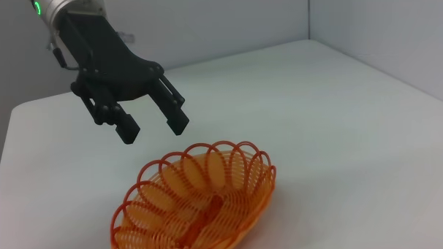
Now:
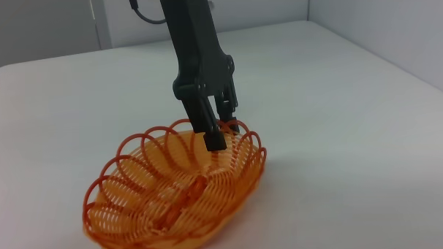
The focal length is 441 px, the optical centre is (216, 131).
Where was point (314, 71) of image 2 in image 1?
[318, 88]
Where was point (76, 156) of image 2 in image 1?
[97, 184]
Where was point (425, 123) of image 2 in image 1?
[427, 131]
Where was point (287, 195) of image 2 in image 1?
[299, 208]
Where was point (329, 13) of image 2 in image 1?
[328, 31]
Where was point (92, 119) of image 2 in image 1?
[110, 147]
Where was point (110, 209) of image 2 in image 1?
[134, 232]
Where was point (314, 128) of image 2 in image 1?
[321, 143]
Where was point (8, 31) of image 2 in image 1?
[23, 68]
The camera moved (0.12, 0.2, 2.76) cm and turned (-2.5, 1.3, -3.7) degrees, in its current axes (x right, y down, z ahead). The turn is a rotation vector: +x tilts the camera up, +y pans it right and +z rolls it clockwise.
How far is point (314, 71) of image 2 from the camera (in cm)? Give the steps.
Same point in image 1: (318, 88)
Lens distortion: small
Without the rotation = (318, 88) rotated by (2.5, -1.3, 3.7) degrees = (311, 75)
Parallax in y = 75 - 71 = 4 px, too small to triangulate
Estimated depth ≈ 66.6 cm
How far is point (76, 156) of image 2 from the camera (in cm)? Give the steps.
Same point in image 1: (97, 184)
Lens distortion: small
Without the rotation = (97, 184) rotated by (2.5, -1.3, 3.7) degrees = (84, 157)
Parallax in x = 84 - 76 = 8 px, too small to triangulate
Estimated depth ≈ 50.3 cm
